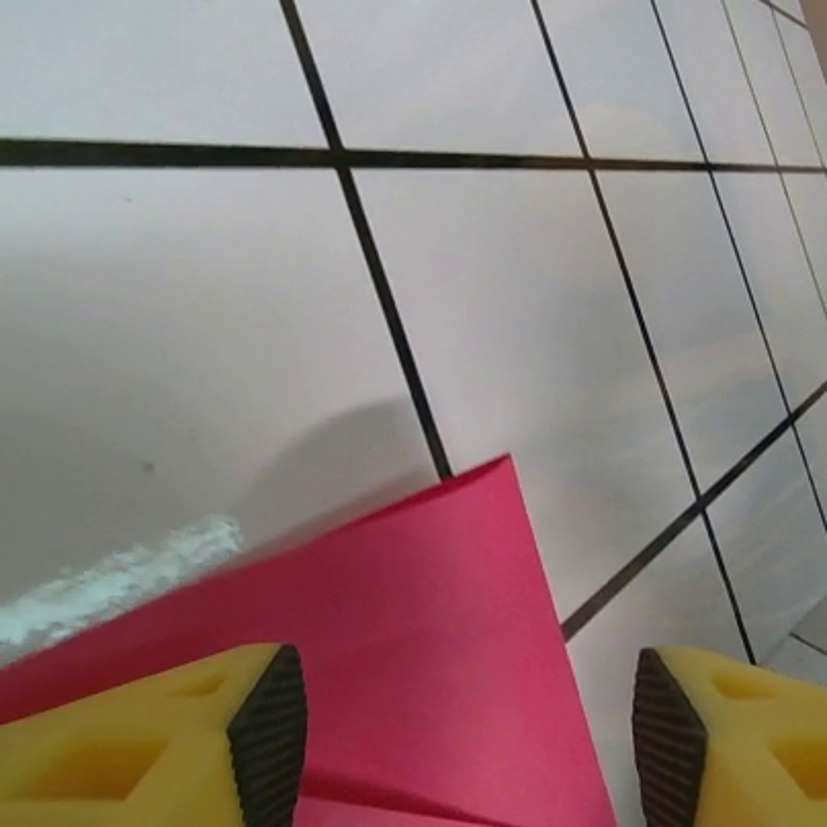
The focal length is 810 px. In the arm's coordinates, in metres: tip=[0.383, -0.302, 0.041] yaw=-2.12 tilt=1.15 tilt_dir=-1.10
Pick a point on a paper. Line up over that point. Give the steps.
Paper: at (416, 613)
Spot straight below the gripper: (304, 694)
Gap right in the picture ≈ 0.020 m
Gap up in the picture ≈ 0.013 m
Picture right, in the arm's axes = (cos(yaw), sin(yaw)) = (cos(-2.12), sin(-2.12)) = (-0.522, -0.853)
Picture up, in the arm's axes = (-sin(yaw), cos(yaw)) = (0.853, -0.522)
Move = gap right · picture right + gap up · picture up = 0.020 · (-0.522, -0.853) + 0.013 · (0.853, -0.522) = (0.001, -0.024) m
Target = tip + move = (0.383, -0.302) + (0.001, -0.024) = (0.384, -0.326) m
Distance to move = √(0.001² + (-0.024)²) = 0.024 m
Lined up before moving (within 0.02 m)? 0.024 ≥ 0.02, so no
